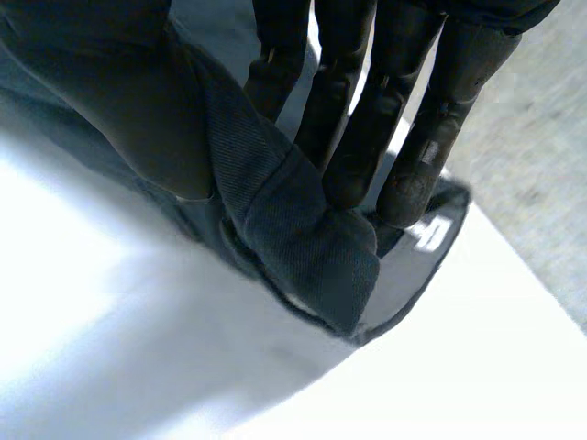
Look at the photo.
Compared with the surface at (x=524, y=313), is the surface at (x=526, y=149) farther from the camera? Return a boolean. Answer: True
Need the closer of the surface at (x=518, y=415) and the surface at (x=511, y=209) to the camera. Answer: surface at (x=518, y=415)
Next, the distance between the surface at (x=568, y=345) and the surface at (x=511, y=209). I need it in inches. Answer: 8.2
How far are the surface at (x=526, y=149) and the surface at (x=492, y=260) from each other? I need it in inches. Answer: 7.8
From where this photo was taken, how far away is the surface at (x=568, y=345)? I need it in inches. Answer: 18.0
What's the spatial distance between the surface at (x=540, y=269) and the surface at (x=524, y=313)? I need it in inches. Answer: 6.4
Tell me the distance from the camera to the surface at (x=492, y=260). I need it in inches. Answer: 18.9
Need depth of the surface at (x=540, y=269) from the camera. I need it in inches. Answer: 21.8
